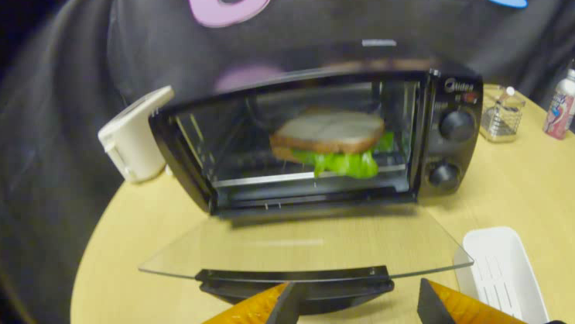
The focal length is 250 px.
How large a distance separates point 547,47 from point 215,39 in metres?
1.050

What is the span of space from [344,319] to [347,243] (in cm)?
10.5

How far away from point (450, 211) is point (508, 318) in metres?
0.246

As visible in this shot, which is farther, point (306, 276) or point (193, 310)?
point (193, 310)

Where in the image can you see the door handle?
[335, 288]

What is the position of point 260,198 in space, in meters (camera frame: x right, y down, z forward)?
(-0.036, 0.052, 0.322)

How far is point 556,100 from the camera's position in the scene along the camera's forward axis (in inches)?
11.75

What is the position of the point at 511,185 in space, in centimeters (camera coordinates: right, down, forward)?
(33.1, 3.1, 27.1)

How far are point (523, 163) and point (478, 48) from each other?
464 mm

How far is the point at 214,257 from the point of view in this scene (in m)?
0.309

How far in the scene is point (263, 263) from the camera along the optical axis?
28.4 centimetres

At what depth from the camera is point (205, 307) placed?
248 mm

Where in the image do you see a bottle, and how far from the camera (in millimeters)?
[562,105], 287 millimeters

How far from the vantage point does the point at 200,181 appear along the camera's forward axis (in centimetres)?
29.7

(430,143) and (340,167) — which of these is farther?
(340,167)

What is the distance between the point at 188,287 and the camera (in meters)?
0.277

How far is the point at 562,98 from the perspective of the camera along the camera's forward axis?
280 millimetres

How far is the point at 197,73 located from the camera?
739 mm
